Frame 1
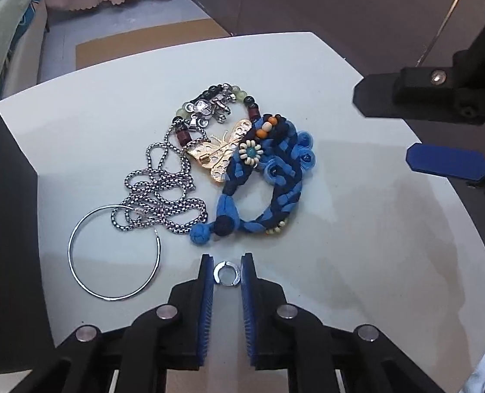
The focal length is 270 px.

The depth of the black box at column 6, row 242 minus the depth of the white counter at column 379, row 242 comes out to -2.8 in.
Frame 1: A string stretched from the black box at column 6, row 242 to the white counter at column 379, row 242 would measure 7.8 in.
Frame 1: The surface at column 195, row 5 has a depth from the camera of 47.4 in.
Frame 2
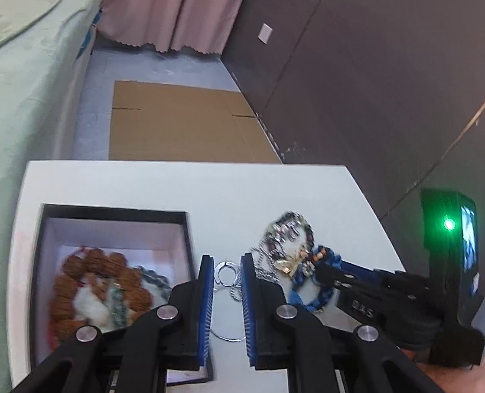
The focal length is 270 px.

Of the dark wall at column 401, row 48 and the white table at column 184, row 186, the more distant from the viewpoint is the dark wall.
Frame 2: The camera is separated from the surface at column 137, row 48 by 54.8 in.
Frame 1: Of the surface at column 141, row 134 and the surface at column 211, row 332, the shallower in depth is the surface at column 211, row 332.
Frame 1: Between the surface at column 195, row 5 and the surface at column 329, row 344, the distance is 63.9 in.
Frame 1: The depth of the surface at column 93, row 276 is 4.4 in.
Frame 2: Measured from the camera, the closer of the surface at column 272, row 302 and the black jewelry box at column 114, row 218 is the surface at column 272, row 302.
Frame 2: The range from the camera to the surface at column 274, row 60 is 44.0 in.
